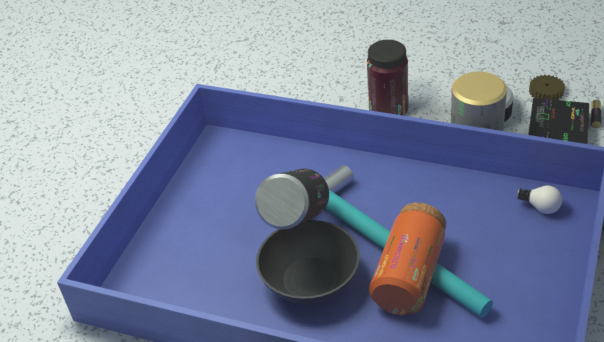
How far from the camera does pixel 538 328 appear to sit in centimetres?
102.7

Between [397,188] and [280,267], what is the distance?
0.21 meters

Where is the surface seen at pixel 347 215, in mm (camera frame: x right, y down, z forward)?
(60, 59, 1159)

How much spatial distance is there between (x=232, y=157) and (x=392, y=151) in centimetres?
23.5

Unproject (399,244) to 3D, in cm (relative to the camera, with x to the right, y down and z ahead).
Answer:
(11.8, 8.8, 105.6)

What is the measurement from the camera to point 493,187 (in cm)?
120.5

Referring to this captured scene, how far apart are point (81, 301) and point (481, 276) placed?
0.49 m

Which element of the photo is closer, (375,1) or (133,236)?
(133,236)

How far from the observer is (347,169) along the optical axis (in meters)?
1.22

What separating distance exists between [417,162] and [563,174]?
201 mm

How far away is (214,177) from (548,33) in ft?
2.03

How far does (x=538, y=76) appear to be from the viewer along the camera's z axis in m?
1.36

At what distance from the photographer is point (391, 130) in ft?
4.06

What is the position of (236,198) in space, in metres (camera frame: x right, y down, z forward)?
(-0.092, 0.039, 1.233)

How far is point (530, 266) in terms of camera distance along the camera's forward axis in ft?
3.60

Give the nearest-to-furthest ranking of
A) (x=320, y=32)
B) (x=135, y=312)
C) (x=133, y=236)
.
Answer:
(x=135, y=312) < (x=133, y=236) < (x=320, y=32)

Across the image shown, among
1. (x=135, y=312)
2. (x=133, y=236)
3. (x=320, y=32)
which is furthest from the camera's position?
(x=320, y=32)

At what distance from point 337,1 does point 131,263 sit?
67.5 centimetres

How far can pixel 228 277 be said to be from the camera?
1.13 m

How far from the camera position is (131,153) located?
4.361 feet

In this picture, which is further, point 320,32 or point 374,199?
point 320,32

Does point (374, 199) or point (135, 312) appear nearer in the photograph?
point (135, 312)

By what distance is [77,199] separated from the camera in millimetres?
1264
